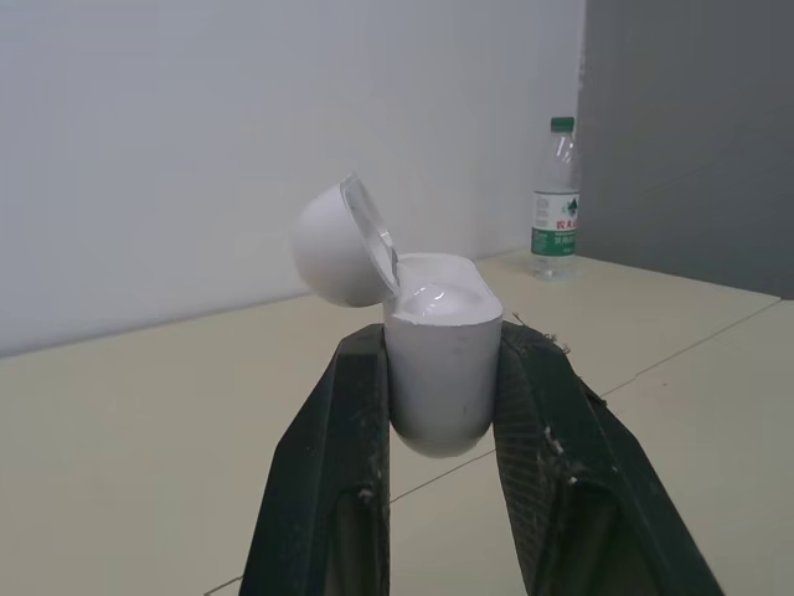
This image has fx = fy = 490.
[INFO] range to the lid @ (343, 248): 0.075 metres
